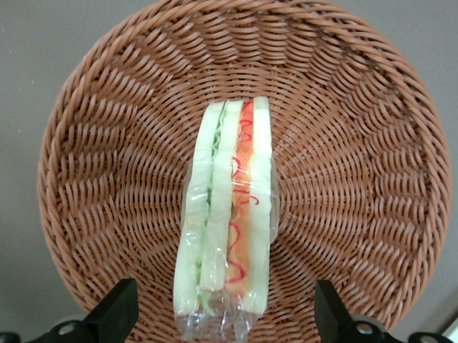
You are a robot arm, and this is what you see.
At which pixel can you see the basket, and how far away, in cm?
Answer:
x=366, y=154, 24.9 cm
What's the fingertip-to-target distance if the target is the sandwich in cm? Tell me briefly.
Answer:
Measured from the fingertips, the sandwich is 4.2 cm away.
